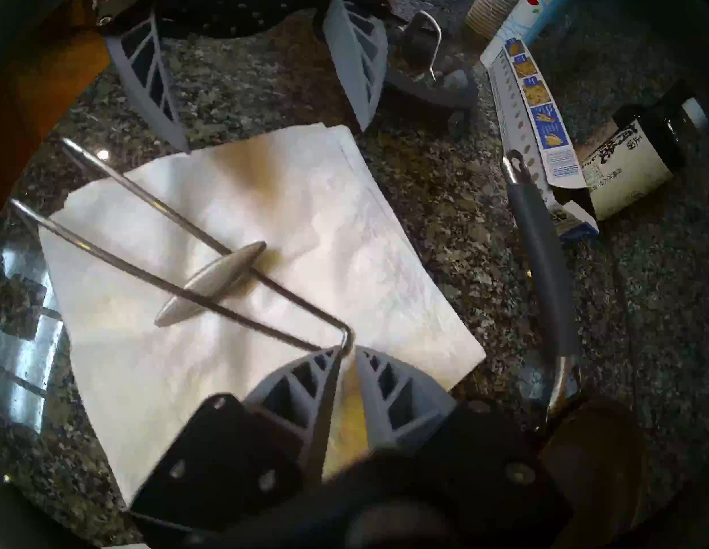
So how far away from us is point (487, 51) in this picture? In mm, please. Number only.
394
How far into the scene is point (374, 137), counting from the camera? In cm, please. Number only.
25.0
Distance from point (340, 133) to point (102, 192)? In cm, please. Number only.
13.8
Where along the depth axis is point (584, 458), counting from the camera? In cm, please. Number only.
17.7
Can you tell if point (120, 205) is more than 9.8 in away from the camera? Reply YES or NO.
NO
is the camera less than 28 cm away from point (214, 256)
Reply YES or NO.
YES
